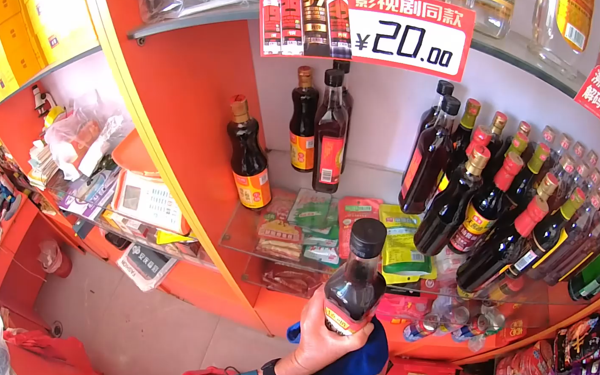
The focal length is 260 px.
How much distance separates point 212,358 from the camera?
1.104m

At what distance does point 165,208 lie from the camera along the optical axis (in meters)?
0.479

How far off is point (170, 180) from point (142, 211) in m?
0.237

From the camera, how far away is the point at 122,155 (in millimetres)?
508

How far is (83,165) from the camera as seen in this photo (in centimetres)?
57.9

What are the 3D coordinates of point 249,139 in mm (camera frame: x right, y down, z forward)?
(-83, -81, 423)

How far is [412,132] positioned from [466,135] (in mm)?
123

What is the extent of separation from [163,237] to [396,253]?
0.592 metres

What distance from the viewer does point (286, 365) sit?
0.300 meters

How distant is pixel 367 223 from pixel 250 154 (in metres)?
0.277

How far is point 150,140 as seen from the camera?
277 millimetres

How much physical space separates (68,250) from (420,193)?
2.193 meters

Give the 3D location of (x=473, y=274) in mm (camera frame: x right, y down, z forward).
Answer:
(311, 147, 368)

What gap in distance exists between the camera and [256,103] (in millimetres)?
549

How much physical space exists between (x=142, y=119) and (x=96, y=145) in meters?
0.505

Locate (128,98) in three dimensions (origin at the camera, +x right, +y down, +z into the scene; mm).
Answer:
(-186, -102, 230)

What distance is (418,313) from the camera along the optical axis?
700mm

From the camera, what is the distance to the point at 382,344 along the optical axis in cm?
32.6
